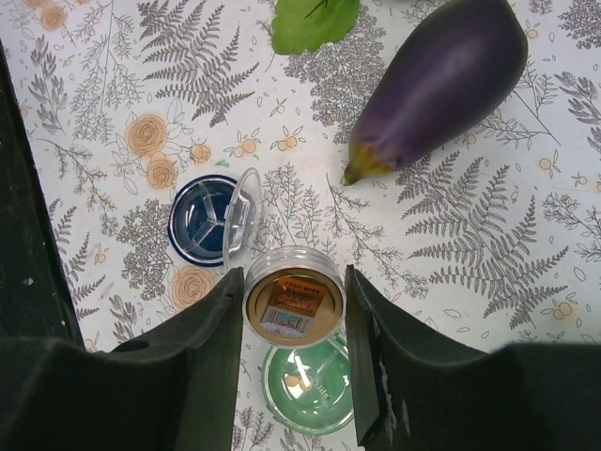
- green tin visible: Yes.
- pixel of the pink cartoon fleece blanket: Not visible.
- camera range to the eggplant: 23cm.
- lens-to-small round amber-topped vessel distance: 13cm.
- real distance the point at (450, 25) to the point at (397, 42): 8cm.
